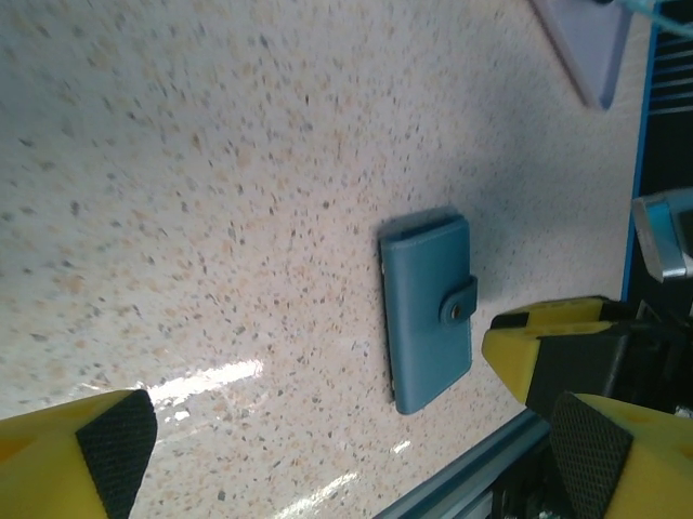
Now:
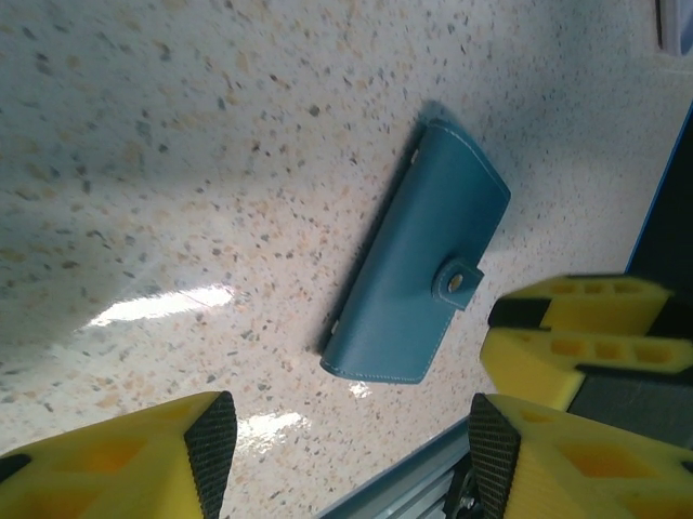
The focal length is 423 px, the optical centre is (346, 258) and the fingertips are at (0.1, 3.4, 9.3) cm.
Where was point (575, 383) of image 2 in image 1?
[536, 345]
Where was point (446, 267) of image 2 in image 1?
[445, 306]
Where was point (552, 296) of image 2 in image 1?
[529, 311]
